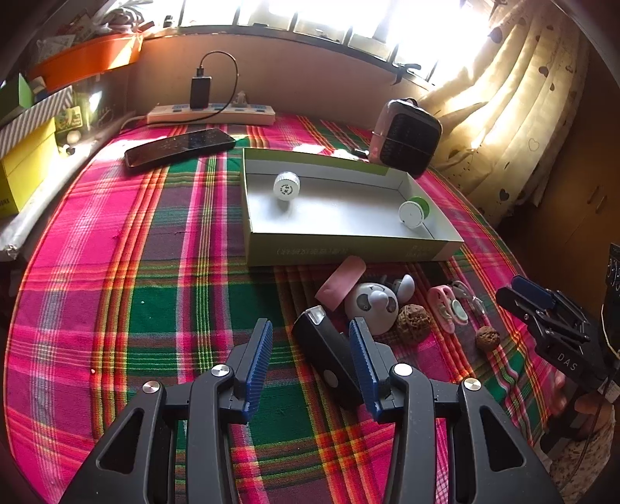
Does the power strip miss out on being the more distant of it and the white cap near (287,182) from the lens? Answer: No
If both were identical tools, which would look larger to this wrist camera, the white cap near (287,182) or the power strip? Answer: The white cap
